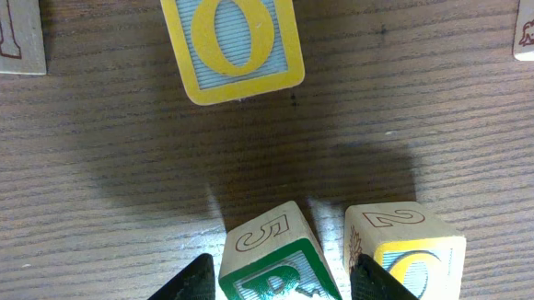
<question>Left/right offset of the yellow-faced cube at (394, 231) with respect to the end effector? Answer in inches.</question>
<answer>right 1.5</answer>
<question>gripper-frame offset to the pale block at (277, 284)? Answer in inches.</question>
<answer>left 0.0, down 0.0, back 0.2</answer>
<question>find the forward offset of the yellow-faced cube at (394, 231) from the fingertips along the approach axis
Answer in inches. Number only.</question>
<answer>0.3</answer>
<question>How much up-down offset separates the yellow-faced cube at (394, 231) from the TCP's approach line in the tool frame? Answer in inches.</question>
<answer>up 0.4</answer>
